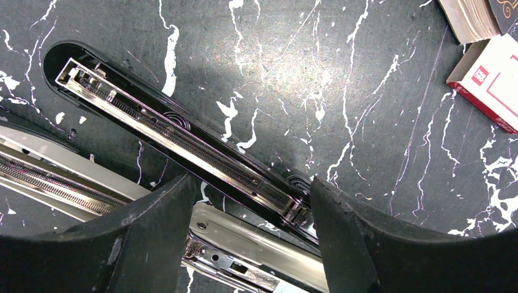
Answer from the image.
Looking at the gripper, is the white-and-red box @ [482, 79] off to its left or its right? Reply in plain English.

My answer: right.

How far must the jaws travel forward to reach the level of the white-and-red box @ [482, 79]? (Unit: metres) Reply in plain English.

0.055 m in the pointing direction.

